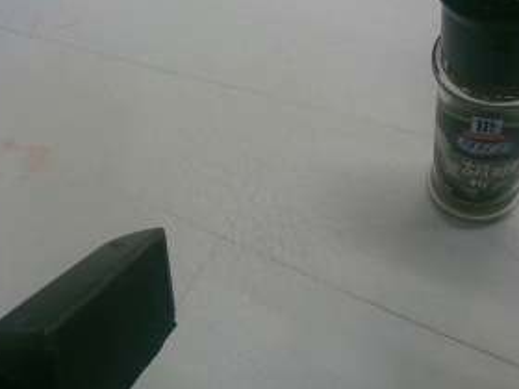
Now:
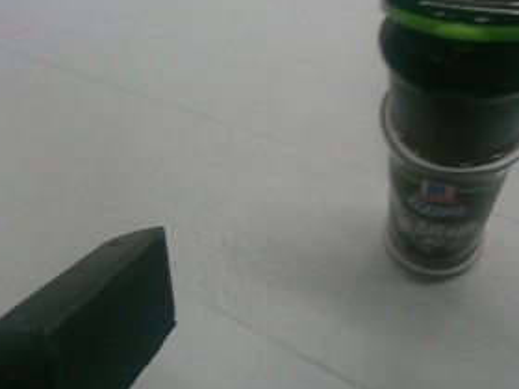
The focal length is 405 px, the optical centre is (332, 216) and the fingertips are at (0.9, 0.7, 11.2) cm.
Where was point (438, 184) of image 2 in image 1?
[487, 119]
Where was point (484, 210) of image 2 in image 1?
out of view
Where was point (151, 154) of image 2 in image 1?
[201, 128]
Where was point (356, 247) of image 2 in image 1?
[401, 200]
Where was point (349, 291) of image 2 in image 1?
[396, 239]
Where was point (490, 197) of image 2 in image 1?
out of view
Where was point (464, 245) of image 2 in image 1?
[507, 186]
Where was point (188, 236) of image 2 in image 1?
[242, 198]
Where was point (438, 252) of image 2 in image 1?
[483, 194]
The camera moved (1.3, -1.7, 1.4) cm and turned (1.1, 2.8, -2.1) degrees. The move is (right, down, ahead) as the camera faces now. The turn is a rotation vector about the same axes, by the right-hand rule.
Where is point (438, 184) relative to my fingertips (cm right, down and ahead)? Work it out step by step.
Same point in image 1: (487, 119)
Lens distortion: small
Corrected for the turn = (487, 119) rotated by (-1.1, -2.8, 2.1) degrees = (467, 134)
Shift in y = 134 − 184 = -50 px
Pixels from centre = 134 − 216 = -82 px
Depth = (focal length × move down − pixels from centre × move ahead) ÷ shift = (405 × (-1.7) − (-82) × 1.4) ÷ (-50) = (-688.5 − (-114.8)) ÷ (-50) = -573.7 ÷ (-50) = 11.5 cm
Right of the camera = (x − centre x) × depth ÷ focal length = (438 − 332) × 11.5 ÷ 405 = 3.0 cm
Down from the camera = (y − centre y) × depth ÷ focal length = (184 − 216) × 11.5 ÷ 405 = -0.9 cm
Offset = (right, down, depth) − fingertips = (3.0, -0.9, 11.5) − (0.9, 0.7, 11.2) = (2.1, -1.6, 0.3) cm
Is that point where the fingertips would close? maybe
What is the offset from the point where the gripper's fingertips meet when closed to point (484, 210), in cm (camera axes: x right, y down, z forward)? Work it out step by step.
Same point in image 1: out of view, so can't triangulate
Depth ≈ 12.8 cm
Right of the camera = (x − centre x) × depth ÷ focal length = (484 − 332) × 12.8 ÷ 405 = 4.8 cm
Down from the camera = (y − centre y) × depth ÷ focal length = (210 − 216) × 12.8 ÷ 405 = -0.2 cm
Offset = (right, down, depth) − fingertips = (4.8, -0.2, 12.8) − (0.9, 0.7, 11.2) = (3.9, -0.9, 1.6) cm
Is that point where the fingertips would close? no
